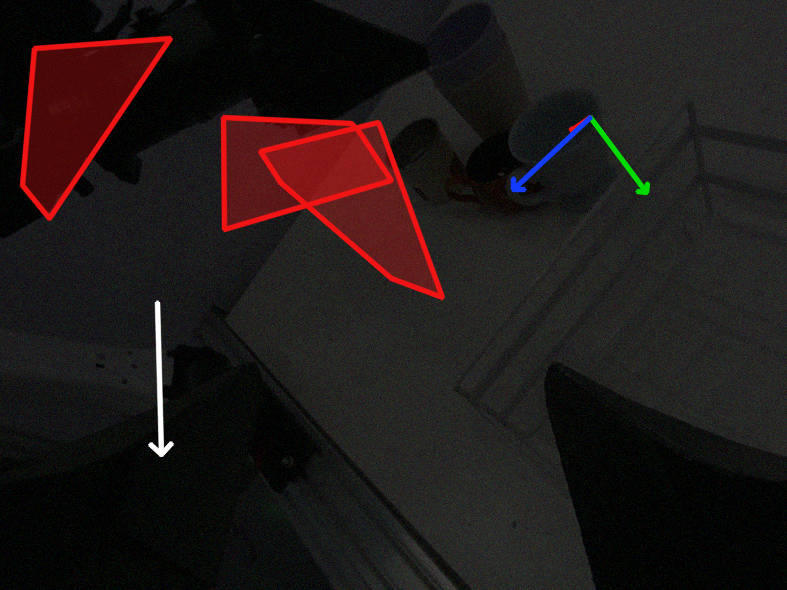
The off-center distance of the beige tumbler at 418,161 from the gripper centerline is 0.02 m to the right.
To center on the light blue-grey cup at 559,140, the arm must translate right.
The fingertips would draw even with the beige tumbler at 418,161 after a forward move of 0.39 m.
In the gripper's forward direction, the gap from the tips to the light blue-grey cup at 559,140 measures 0.34 m.
